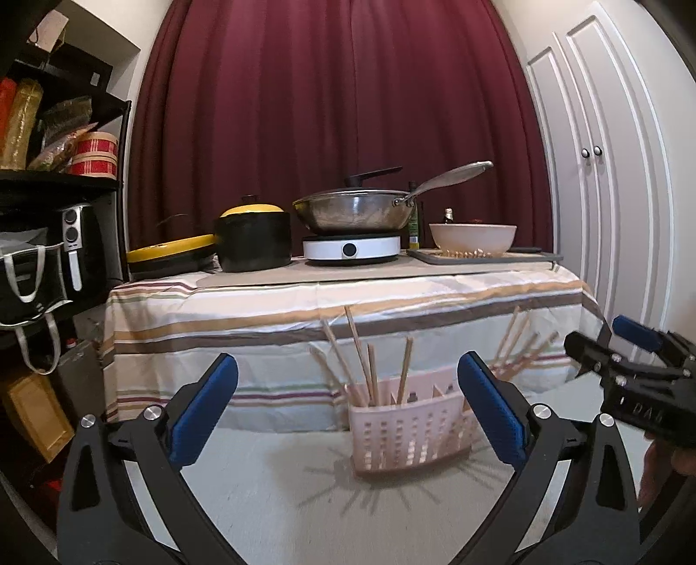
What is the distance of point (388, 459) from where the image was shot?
0.291 metres

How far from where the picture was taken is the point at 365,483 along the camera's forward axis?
0.294m

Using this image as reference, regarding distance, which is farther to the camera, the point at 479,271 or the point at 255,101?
the point at 255,101

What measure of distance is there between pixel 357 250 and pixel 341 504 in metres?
0.476

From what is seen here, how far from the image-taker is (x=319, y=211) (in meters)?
0.580

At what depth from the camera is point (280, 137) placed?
896 mm

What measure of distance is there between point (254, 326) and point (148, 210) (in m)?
0.810

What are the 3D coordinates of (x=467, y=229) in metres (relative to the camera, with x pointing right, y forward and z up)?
(0.260, 0.539, 0.113)

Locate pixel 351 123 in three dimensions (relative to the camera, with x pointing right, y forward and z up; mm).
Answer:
(13, 876, 589)

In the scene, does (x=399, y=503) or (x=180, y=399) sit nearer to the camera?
(x=180, y=399)

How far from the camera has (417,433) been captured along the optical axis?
0.283 metres

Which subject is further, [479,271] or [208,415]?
[479,271]

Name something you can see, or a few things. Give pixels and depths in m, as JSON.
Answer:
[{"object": "striped cloth", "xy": [330, 313], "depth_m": 0.478}, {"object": "white bowl", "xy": [471, 237], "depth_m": 0.542}, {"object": "white table", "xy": [270, 483], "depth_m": 0.291}, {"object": "pink perforated utensil holder", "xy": [409, 427], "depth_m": 0.279}, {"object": "black pot", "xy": [255, 237], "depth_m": 0.623}, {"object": "hob", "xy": [352, 250], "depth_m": 0.567}]

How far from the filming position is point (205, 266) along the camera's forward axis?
680 mm

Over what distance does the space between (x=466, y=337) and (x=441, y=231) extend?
25.6 cm

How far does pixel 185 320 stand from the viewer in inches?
18.70

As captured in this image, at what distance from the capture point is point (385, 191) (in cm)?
53.5

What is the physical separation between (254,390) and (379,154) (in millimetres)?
870
